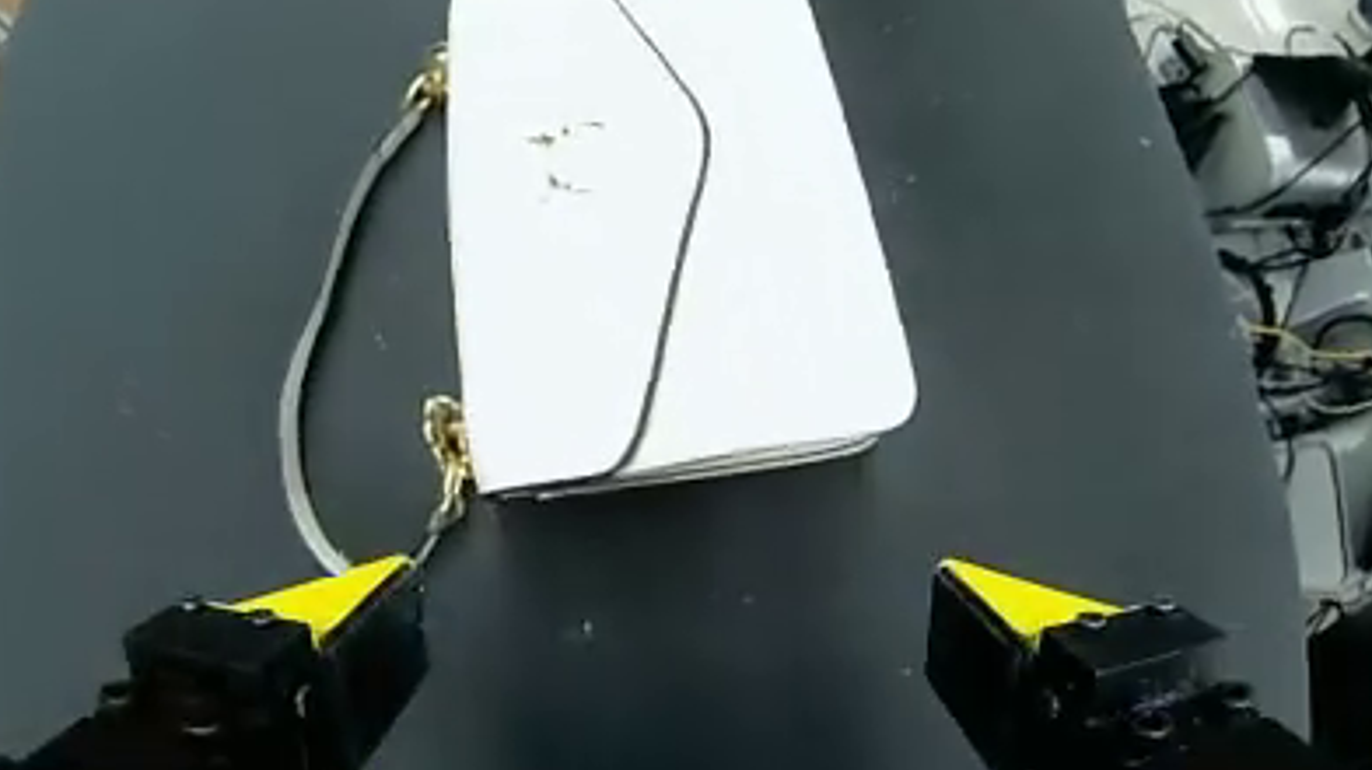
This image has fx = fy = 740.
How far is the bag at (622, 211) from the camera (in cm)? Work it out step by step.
Physical size ≈ 13.8 cm
Opposite edges: (448, 241), (862, 172)
Apparent size = √((862 − 448)² + (241 − 172)²) = 420 px
Depth = focal length × physical size ÷ apparent size = 740 × 13.8 ÷ 420 = 24.3 cm
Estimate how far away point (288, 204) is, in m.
0.29
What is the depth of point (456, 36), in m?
0.26
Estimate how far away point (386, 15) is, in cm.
32.1
